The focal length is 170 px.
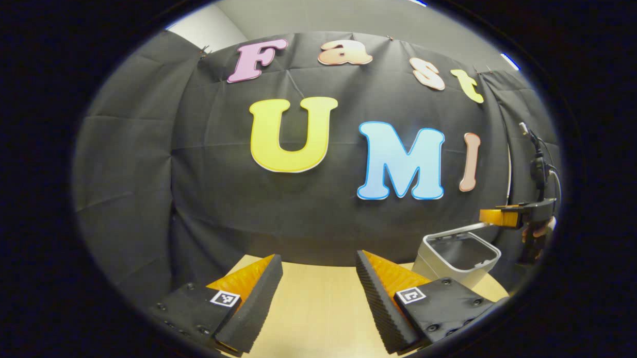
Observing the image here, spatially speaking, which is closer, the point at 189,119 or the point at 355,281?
the point at 355,281

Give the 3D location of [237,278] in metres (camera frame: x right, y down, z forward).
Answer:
(-0.060, 0.083, 0.089)

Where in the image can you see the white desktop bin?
[458,256]

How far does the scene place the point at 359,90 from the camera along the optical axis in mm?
592

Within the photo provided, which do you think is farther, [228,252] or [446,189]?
[228,252]

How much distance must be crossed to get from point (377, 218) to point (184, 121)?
3.758 ft

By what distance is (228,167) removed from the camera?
64.5 cm

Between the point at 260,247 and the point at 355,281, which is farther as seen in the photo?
the point at 260,247

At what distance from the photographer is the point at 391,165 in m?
0.583

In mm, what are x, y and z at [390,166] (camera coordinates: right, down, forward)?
(274, -57, 583)

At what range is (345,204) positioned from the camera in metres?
0.615

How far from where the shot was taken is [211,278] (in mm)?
675

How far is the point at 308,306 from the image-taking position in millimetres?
388

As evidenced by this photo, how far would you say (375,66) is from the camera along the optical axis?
0.577 metres

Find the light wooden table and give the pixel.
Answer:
(316, 302)

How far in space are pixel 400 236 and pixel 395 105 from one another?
62.8 cm

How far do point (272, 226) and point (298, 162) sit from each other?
1.050 feet

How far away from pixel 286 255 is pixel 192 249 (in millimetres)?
617

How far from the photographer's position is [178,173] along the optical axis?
2.211 feet
